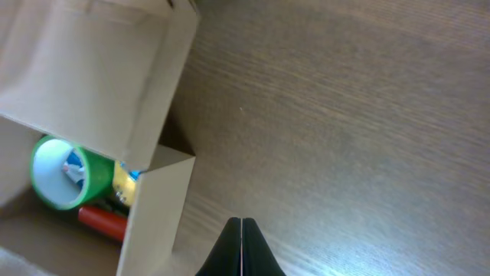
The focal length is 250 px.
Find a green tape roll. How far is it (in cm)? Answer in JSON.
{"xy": [60, 192], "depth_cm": 30.8}
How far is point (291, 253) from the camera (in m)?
0.275
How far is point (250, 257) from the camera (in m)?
0.065
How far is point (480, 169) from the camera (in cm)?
22.5
